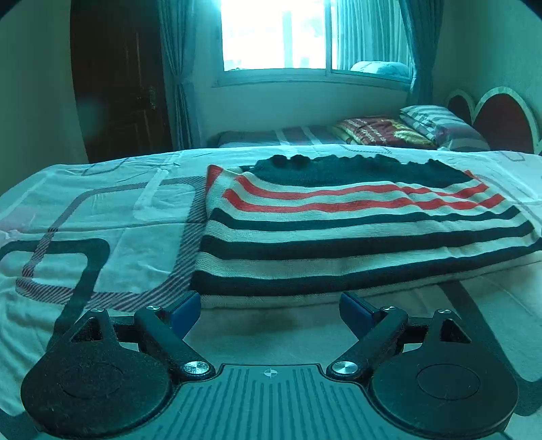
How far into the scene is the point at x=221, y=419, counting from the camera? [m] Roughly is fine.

About 0.05 m.

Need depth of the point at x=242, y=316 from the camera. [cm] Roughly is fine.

About 17 cm.

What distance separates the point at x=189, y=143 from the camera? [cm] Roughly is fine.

About 169 cm.

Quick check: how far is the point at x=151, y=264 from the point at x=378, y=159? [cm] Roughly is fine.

About 38 cm.

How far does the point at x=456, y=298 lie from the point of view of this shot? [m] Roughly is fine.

About 0.16 m.

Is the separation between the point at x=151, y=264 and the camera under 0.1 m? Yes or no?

No.

